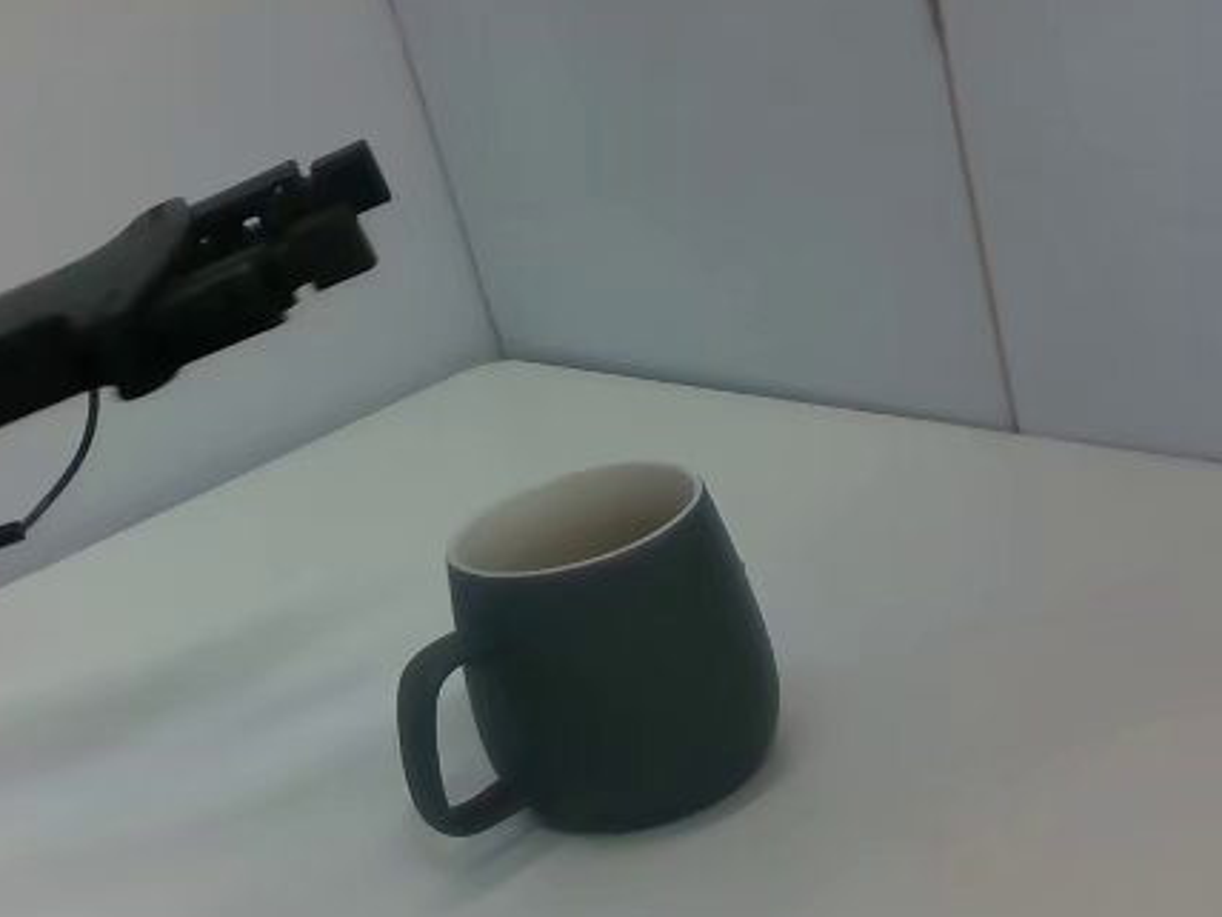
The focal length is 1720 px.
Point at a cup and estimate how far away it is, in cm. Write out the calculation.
Location: (609, 649)
Endpoints: (397, 693), (761, 620)
Apparent size = √((761 - 397)² + (693 - 620)²) = 371 px
Physical size ≈ 10.9 cm
Distance from the camera = focal length × physical size / apparent size = 1720 × 10.9 / 371 = 50.5 cm
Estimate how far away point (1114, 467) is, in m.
0.636
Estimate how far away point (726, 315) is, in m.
0.820
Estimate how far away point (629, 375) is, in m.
0.918
